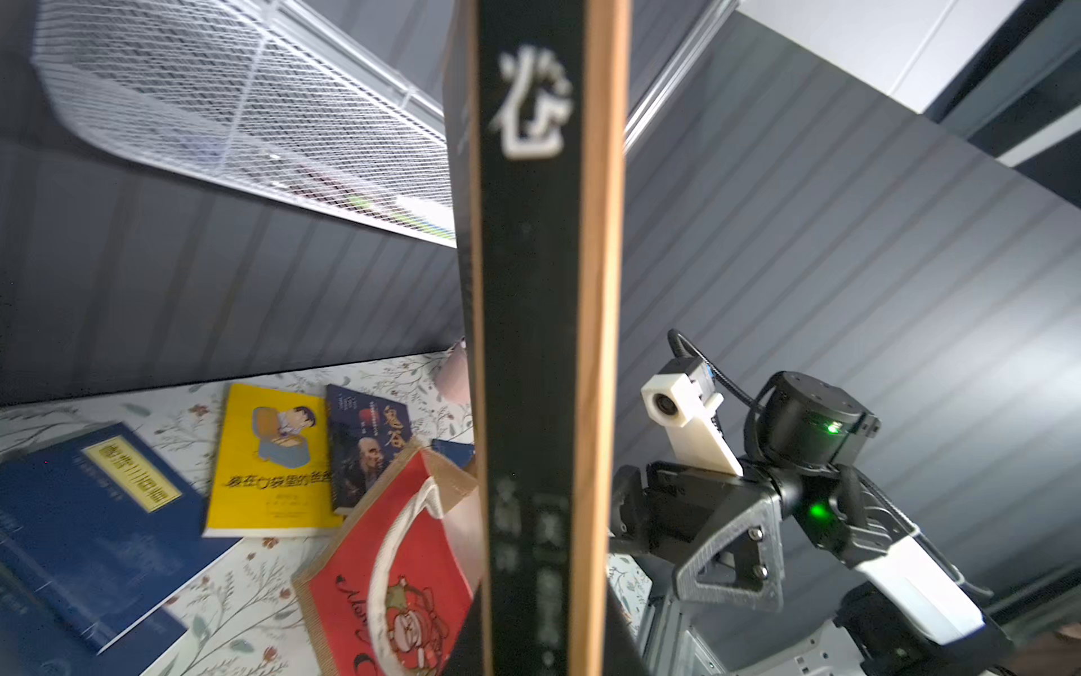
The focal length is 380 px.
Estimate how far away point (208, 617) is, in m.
0.372
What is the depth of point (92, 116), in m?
0.252
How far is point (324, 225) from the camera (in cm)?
50.7
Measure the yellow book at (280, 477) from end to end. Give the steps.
Physical size ≈ 20.5 cm
Opposite edges: (271, 536), (295, 394)
Size in the image = √((295 - 271)² + (536 - 394)²) = 144 px
